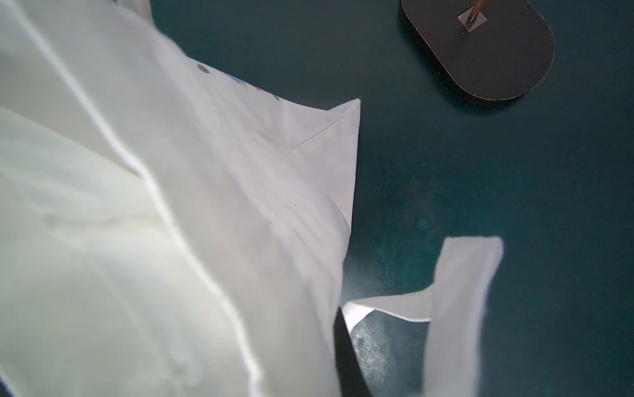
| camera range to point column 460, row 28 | 0.285 metres |
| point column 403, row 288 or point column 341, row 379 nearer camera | point column 341, row 379 |
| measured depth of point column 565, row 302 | 0.251 metres |
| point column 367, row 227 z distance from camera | 0.300 metres |
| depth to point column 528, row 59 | 0.267 metres |
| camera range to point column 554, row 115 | 0.271 metres |
